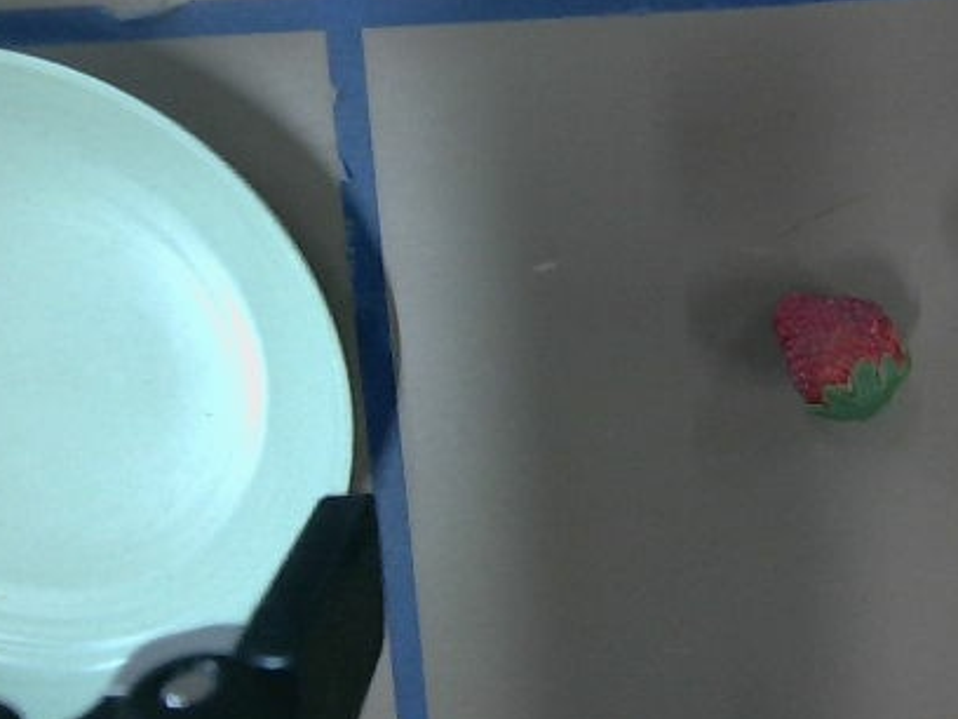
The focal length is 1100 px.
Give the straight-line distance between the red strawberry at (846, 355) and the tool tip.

13.3 cm

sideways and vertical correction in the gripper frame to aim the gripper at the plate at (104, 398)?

left: 16.3 cm; down: 3.2 cm

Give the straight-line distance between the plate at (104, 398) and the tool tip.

22.1 cm

